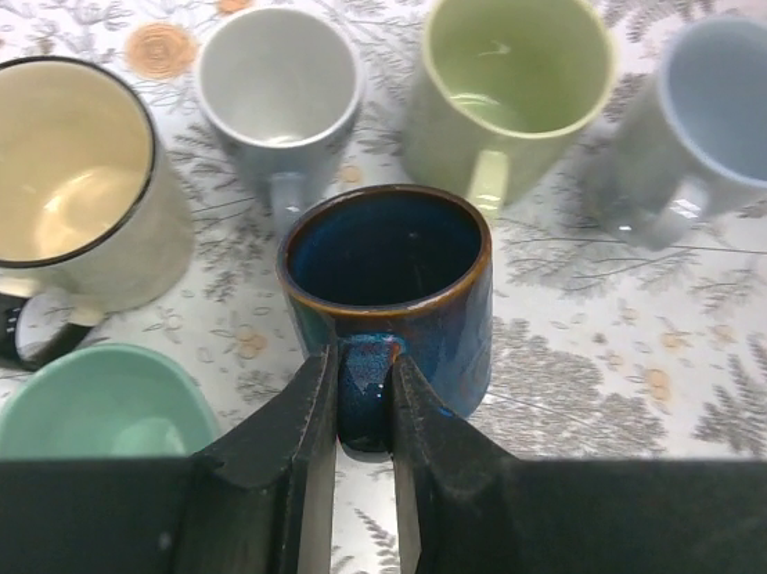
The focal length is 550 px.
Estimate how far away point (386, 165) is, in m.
0.312
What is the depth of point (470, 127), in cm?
22.7
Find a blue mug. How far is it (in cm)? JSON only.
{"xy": [386, 264], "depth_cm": 19.1}
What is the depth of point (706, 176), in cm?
22.3
